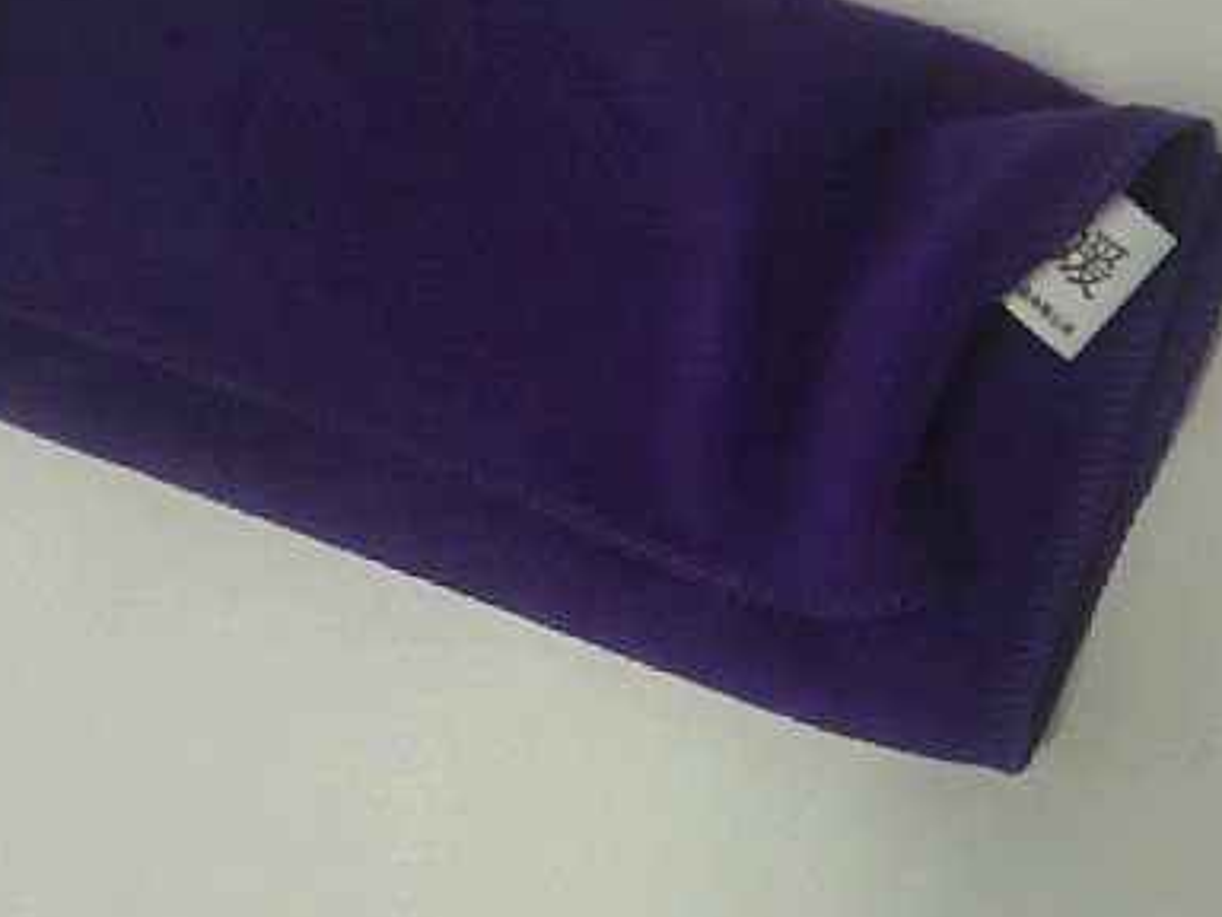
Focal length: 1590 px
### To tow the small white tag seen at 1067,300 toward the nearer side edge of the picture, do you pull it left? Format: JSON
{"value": "no"}

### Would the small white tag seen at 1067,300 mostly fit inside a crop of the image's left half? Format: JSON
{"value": "no"}

